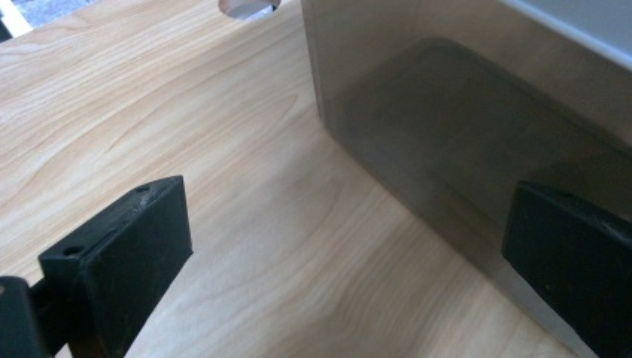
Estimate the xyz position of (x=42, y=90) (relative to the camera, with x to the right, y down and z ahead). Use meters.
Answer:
(-0.180, -0.059, 0.212)

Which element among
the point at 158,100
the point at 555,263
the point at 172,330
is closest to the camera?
the point at 555,263

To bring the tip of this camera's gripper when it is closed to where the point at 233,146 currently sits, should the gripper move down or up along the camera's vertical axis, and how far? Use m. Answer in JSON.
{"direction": "up", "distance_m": 0.026}

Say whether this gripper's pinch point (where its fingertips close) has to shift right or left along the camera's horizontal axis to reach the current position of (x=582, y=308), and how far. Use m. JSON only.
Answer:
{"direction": "right", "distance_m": 0.047}

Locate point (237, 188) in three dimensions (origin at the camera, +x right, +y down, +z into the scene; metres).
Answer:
(-0.042, 0.005, 0.173)

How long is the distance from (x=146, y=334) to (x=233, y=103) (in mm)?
133

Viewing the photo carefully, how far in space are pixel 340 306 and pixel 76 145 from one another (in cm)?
17.6

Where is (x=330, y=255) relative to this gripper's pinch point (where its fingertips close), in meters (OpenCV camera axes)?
(-0.003, 0.029, 0.041)

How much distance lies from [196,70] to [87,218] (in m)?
0.114

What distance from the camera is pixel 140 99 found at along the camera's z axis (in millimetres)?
207

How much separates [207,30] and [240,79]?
0.196 ft

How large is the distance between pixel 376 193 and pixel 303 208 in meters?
0.039

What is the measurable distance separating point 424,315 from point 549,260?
0.257 feet

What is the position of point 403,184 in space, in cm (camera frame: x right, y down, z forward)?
(4.2, 0.2, 15.6)

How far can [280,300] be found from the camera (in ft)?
0.477

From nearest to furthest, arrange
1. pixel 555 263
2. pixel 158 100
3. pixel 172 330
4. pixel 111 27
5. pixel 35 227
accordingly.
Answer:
pixel 555 263, pixel 172 330, pixel 35 227, pixel 158 100, pixel 111 27

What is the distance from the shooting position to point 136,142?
189 millimetres

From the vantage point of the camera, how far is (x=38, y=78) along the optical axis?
0.217 m

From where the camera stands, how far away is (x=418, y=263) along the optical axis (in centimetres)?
15.3

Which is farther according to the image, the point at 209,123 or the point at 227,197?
the point at 209,123

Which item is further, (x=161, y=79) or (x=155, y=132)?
(x=161, y=79)

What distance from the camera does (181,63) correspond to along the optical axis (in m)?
0.222

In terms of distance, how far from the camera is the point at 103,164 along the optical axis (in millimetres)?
182

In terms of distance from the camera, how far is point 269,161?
182 millimetres

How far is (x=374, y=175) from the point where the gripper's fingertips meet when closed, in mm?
65

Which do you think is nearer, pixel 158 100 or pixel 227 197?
pixel 227 197

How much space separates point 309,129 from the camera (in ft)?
0.633
